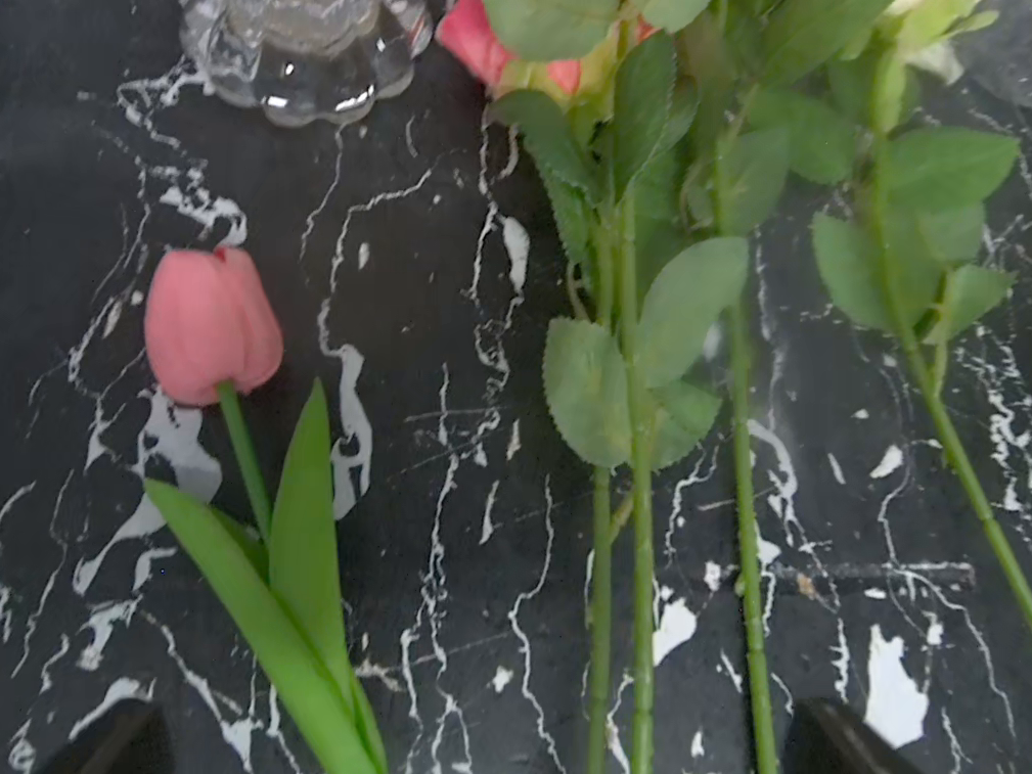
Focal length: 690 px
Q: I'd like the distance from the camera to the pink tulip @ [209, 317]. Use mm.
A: 191 millimeters.
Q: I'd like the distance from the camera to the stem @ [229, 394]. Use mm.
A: 200 millimeters.
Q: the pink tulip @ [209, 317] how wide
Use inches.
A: 1.4 inches.
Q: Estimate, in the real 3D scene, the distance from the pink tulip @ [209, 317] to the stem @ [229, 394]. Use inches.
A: 0.9 inches.
